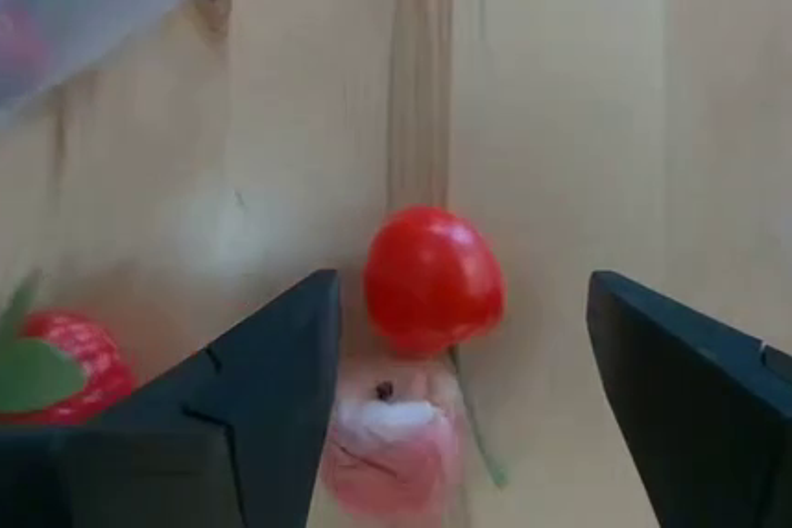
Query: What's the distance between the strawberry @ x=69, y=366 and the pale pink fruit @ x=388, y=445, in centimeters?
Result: 5.5 cm
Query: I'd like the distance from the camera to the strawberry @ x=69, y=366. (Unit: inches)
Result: 3.9 in
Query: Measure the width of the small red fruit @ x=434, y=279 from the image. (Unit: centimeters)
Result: 2.6 cm
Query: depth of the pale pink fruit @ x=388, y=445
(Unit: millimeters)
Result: 105 mm
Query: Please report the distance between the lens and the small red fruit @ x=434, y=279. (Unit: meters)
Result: 0.103 m
